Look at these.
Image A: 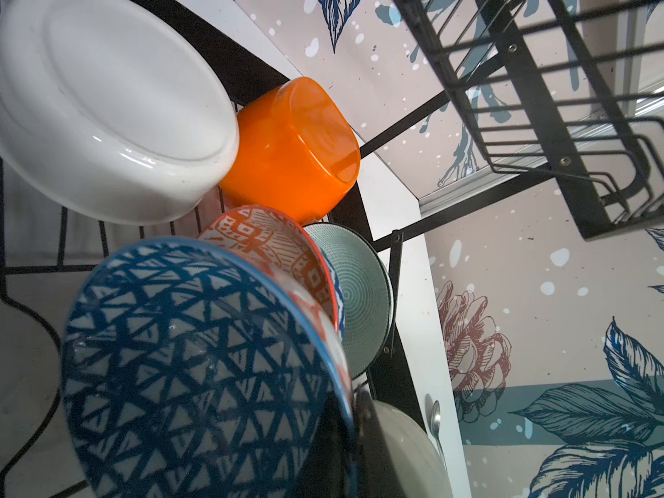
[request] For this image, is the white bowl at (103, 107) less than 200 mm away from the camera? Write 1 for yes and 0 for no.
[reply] 1
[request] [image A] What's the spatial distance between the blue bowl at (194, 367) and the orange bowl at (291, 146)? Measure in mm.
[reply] Looks like 140 mm.
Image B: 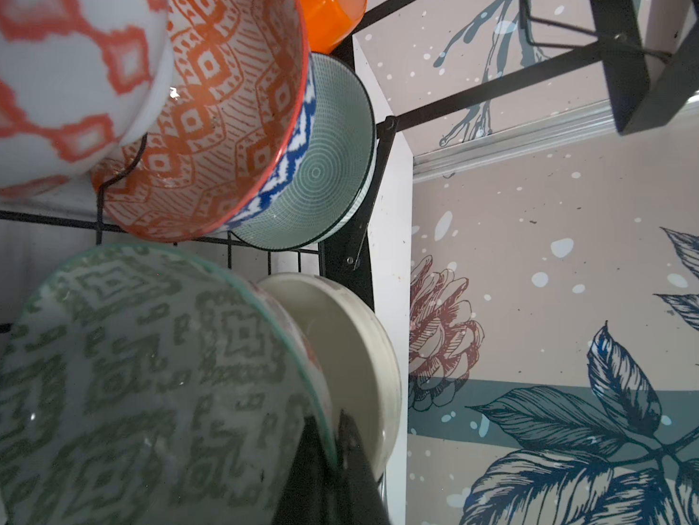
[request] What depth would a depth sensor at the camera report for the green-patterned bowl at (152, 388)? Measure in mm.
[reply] About 133 mm.
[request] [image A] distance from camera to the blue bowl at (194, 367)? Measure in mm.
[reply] Close to 140 mm.
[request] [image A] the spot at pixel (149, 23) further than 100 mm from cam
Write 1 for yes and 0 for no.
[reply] 1
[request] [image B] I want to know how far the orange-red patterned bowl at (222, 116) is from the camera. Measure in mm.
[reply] Its depth is about 171 mm.
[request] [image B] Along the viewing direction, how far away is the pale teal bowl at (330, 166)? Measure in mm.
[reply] That's 190 mm.
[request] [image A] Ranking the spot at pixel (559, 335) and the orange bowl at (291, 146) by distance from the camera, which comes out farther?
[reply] Farther: the spot at pixel (559, 335)
